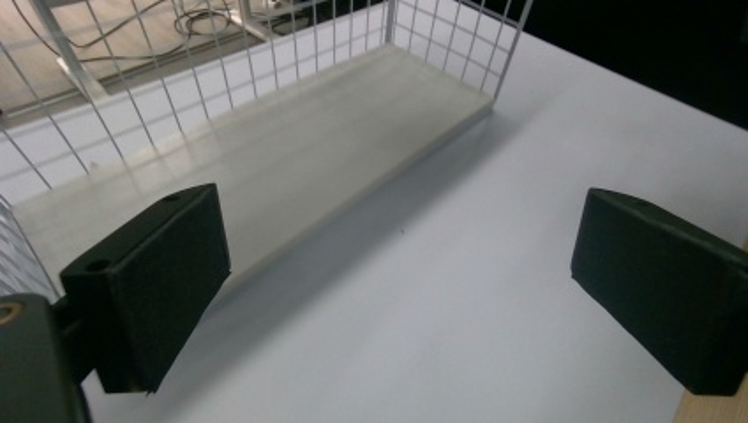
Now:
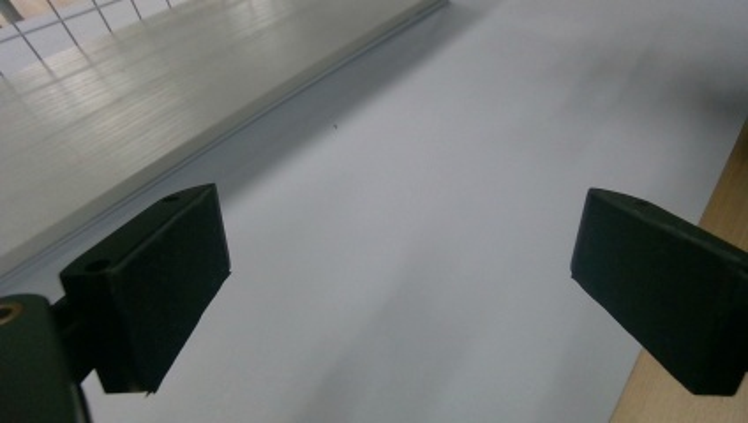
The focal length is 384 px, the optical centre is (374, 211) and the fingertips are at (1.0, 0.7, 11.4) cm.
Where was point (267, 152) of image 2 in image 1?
[348, 251]
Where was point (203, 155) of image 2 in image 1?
[295, 254]
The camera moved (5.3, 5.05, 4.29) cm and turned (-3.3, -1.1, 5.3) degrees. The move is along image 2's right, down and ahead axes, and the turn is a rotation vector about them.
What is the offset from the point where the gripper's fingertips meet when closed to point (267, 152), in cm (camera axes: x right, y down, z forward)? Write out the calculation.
Same point in image 1: (348, 251)
Lens distortion: small
Corrected for the turn = (348, 251) rotated by (3.3, 1.1, -5.3) degrees = (358, 231)
Parallax in x = 358 - 267 = 91 px
Pixels from centre = 358 - 374 = -16 px
Depth = (focal length × move right - pixels from centre × move ahead) / parallax = (384 × 5.3 - (-16) × 4.29) / 91 = (2035.2 - (-68.64)) / 91 = 2103.84 / 91 = 23.1 cm
Right of the camera = (x - centre x) × depth / focal length = (267 - 374) × 23.1 / 384 = -6.4 cm
Down from the camera = (y - centre y) × depth / focal length = (152 - 211) × 23.1 / 384 = -3.5 cm
Offset = (right, down, depth) - fingertips = (-6.4, -3.5, 23.1) - (1.0, 0.7, 11.4) = (-7.4, -4.2, 11.7) cm
Between the fingers? no
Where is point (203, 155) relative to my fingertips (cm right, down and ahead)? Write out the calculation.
Same point in image 1: (295, 254)
Lens distortion: small
Corrected for the turn = (295, 254) rotated by (3.3, 1.1, -5.3) degrees = (306, 238)
Parallax in x = 306 - 203 = 103 px
Pixels from centre = 306 - 374 = -68 px
Depth = (focal length × move right - pixels from centre × move ahead) / parallax = (384 × 5.3 - (-68) × 4.29) / 103 = (2035.2 - (-291.72)) / 103 = 2326.92 / 103 = 22.6 cm
Right of the camera = (x - centre x) × depth / focal length = (203 - 374) × 22.6 / 384 = -10.1 cm
Down from the camera = (y - centre y) × depth / focal length = (155 - 211) × 22.6 / 384 = -3.3 cm
Offset = (right, down, depth) - fingertips = (-10.1, -3.3, 22.6) - (1.0, 0.7, 11.4) = (-11.1, -4.0, 11.2) cm
Between the fingers? no
